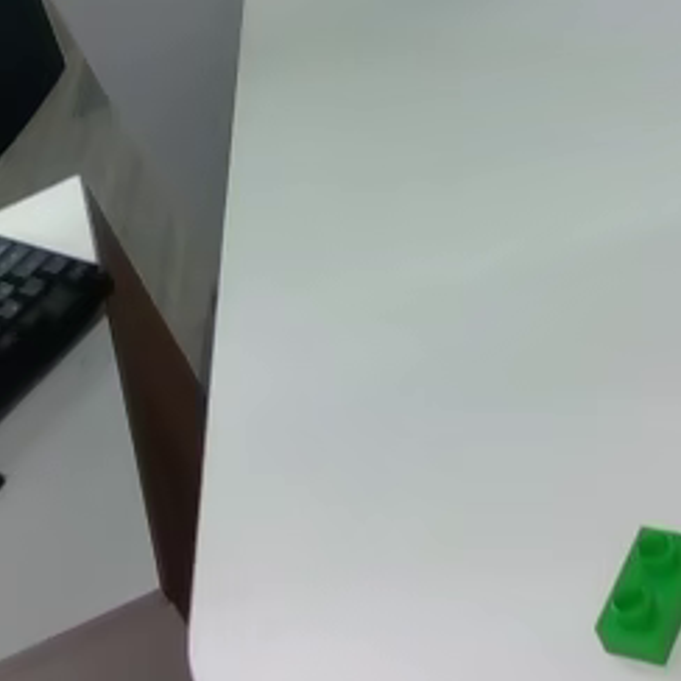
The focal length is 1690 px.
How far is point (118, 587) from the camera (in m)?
0.77
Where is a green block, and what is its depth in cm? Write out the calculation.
Pixel: (640, 620)
Endpoints: (625, 655), (677, 535)
Size in the image = √((677 - 625)² + (655 - 535)²) = 131 px
Real size ≈ 3.2 cm
Distance = focal length × real size / size in the image = 1690 × 3.2 / 131 = 41.3 cm
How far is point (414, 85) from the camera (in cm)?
62.5
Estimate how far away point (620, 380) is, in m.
0.47
